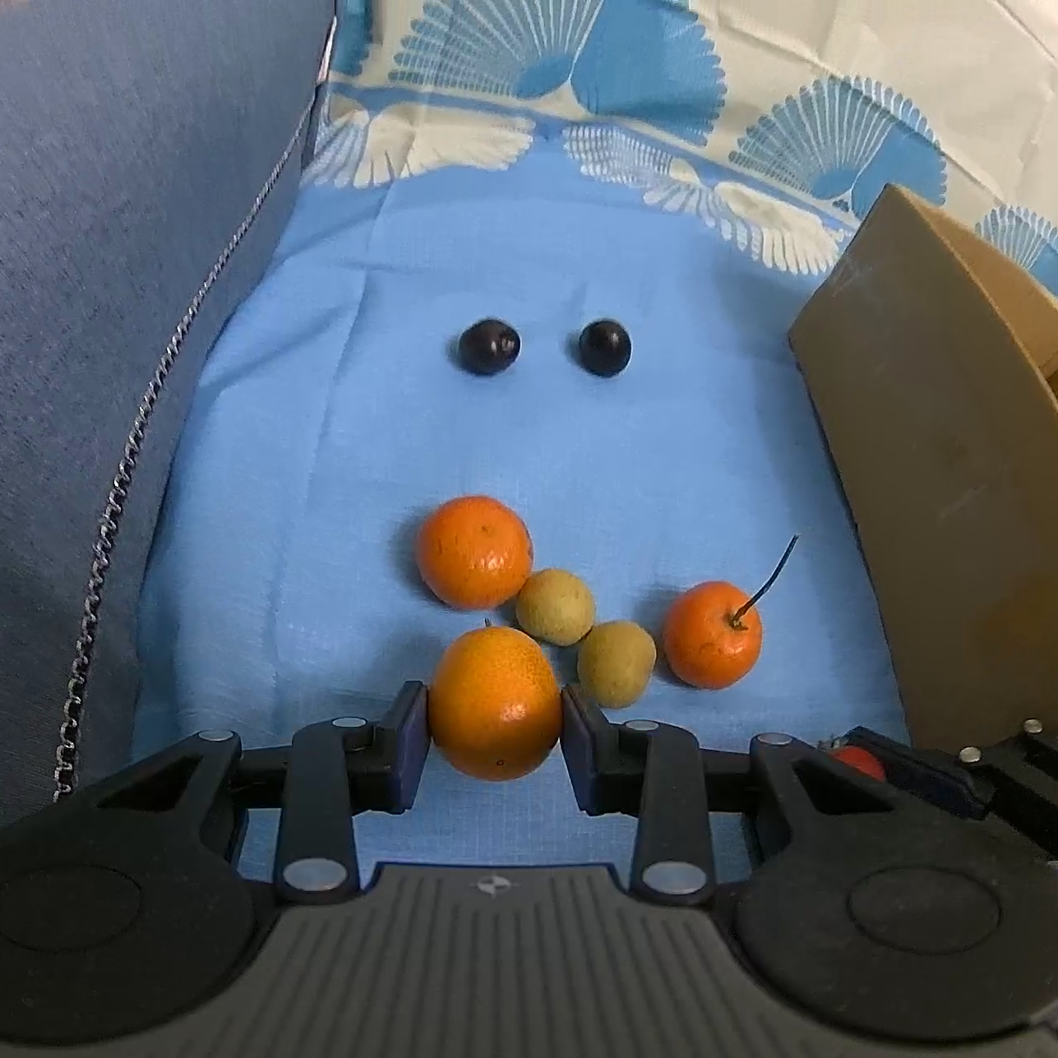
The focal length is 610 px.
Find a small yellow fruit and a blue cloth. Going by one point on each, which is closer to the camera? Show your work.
Small yellow fruit: pixel (554, 607), depth ≈ 20.1 cm
Blue cloth: pixel (334, 421), depth ≈ 24.0 cm
Comparison: 20.1 < 24.0
Closer: small yellow fruit
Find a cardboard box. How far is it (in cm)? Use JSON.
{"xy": [1006, 477], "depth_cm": 18.9}
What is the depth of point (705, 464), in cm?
27.9
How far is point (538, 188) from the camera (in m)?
0.36
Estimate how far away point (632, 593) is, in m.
0.23
